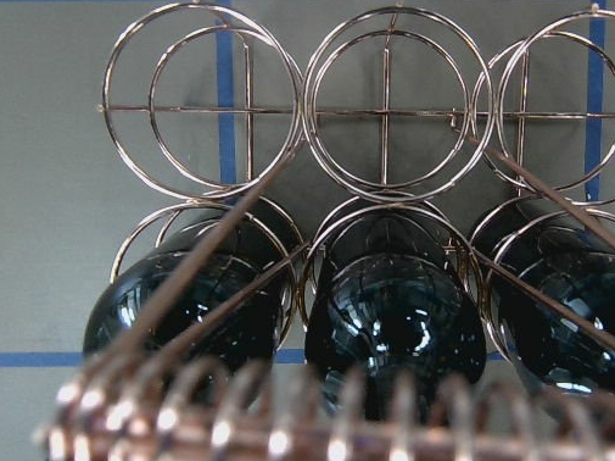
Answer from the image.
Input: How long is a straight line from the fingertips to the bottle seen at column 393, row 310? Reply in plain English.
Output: I estimate 5.1 cm.
